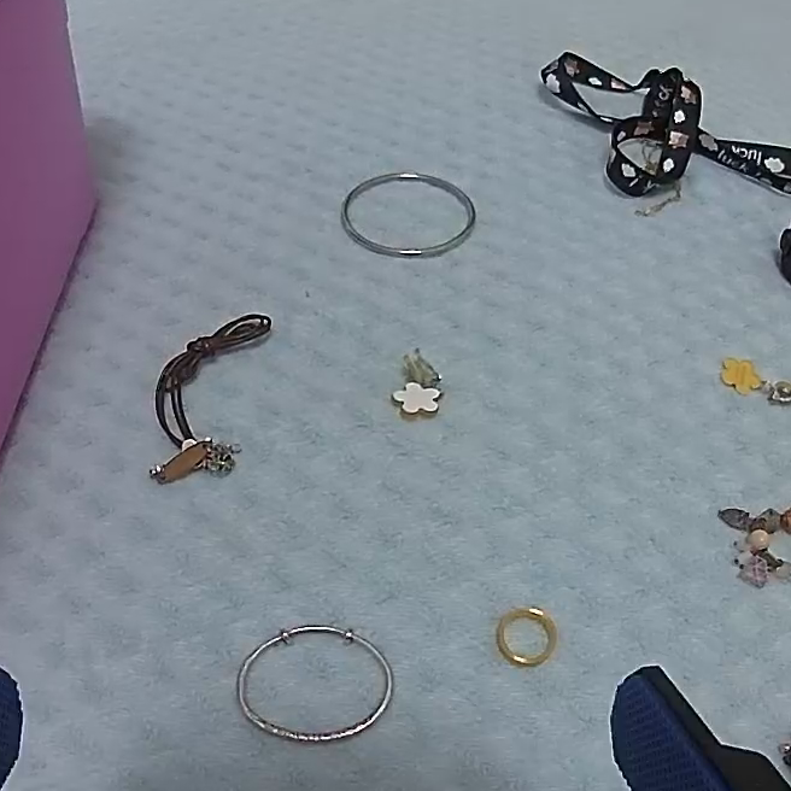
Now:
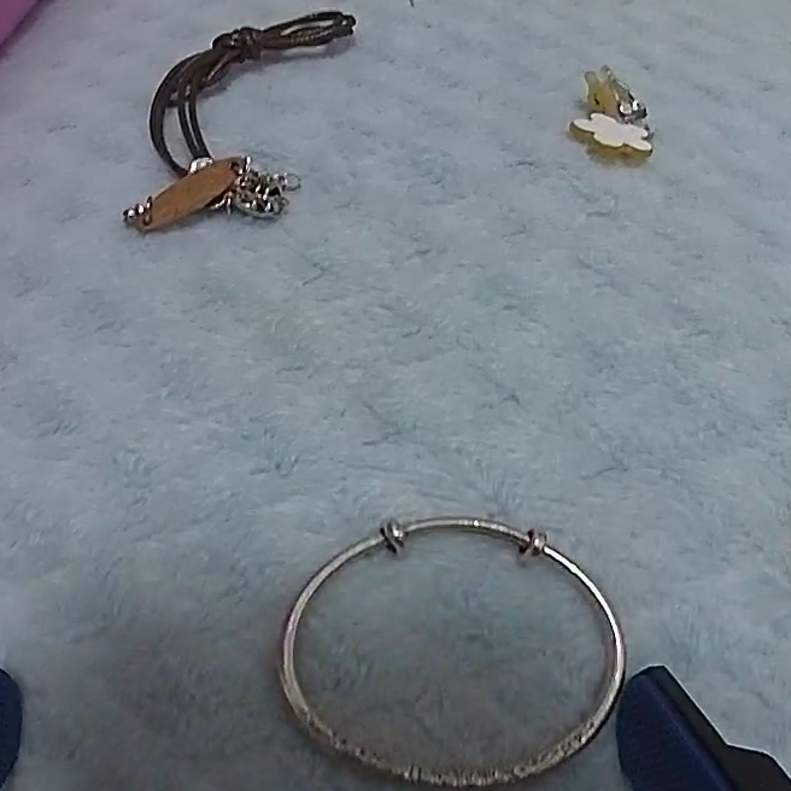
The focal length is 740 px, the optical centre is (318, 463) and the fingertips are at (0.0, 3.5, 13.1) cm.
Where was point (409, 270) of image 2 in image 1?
[296, 499]
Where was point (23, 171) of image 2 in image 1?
[84, 435]
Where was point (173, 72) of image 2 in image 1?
[165, 369]
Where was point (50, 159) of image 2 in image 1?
[99, 427]
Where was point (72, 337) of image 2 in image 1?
[131, 543]
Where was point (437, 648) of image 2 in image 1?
[306, 683]
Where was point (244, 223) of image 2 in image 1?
[212, 475]
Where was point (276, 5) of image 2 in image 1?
[222, 297]
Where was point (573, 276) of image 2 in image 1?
[381, 496]
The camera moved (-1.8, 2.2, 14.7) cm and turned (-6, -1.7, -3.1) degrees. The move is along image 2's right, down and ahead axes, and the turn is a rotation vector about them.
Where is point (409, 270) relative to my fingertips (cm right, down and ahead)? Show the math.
Match in image 1: (296, 499)
Lens distortion: small
Corrected for the turn = (296, 499) rotated by (6, 1.7, 3.1) degrees = (318, 421)
Disparity in y = 421 - 270 = 151 px
Pixels from centre = 421 - 463 = -42 px
Depth = (focal length × move down - pixels from centre × move ahead) / disparity = (740 × 2.2 - (-42) × 14.7) / 151 = (1628 - (-617.4)) / 151 = 2245.4 / 151 = 14.9 cm
Right of the camera = (x - centre x) × depth / focal length = (409 - 318) × 14.9 / 740 = 1.8 cm
Down from the camera = (y - centre y) × depth / focal length = (270 - 463) × 14.9 / 740 = -3.9 cm
From the fingertips = (right, down, depth) - fingertips = (1.8, -3.9, 14.9) - (0.0, 3.5, 13.1) = (1.8, -7.4, 1.8) cm
Between the fingers? no
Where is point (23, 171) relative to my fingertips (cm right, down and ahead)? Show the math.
Match in image 1: (84, 435)
Lens distortion: too large to triangulate
Depth ≈ 16.2 cm
Right of the camera ≈ -7.3 cm
Down from the camera ≈ -7.2 cm
From the fingertips = (right, down, depth) - fingertips = (-7.3, -7.2, 16.2) - (0.0, 3.5, 13.1) = (-7.3, -10.7, 3.1) cm
Between the fingers? no
